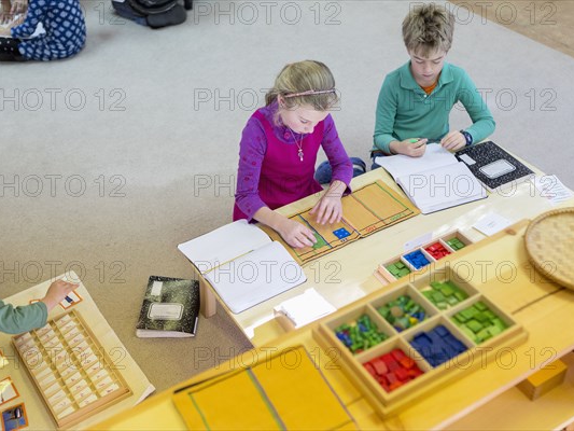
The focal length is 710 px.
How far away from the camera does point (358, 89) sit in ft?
14.2

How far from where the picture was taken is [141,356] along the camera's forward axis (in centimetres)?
276

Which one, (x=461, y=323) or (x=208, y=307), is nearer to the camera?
(x=461, y=323)

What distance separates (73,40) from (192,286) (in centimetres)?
251

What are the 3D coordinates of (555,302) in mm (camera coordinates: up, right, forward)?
(-185, 571, 1493)

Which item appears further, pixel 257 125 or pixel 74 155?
pixel 74 155

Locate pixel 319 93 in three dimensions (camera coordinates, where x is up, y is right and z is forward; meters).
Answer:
(0.39, 0.10, 2.26)

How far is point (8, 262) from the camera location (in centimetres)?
319

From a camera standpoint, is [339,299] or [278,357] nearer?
[278,357]

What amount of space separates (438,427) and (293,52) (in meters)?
3.81

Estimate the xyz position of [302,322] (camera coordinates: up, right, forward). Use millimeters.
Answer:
(-315, 44, 2074)

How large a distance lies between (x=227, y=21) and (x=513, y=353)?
168 inches

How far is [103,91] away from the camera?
4.40 m

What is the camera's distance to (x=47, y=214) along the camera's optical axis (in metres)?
3.47

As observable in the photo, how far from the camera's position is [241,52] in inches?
189

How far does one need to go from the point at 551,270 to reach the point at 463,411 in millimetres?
408

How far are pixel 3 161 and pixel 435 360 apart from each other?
10.2 ft

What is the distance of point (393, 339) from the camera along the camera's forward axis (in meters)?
1.41

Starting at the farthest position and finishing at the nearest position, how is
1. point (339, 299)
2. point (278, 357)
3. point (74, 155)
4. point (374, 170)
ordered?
point (74, 155)
point (374, 170)
point (339, 299)
point (278, 357)

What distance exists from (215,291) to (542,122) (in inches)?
101

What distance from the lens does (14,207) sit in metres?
3.52

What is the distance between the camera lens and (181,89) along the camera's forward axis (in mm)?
4399

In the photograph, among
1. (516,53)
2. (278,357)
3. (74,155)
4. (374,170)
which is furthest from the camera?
(516,53)
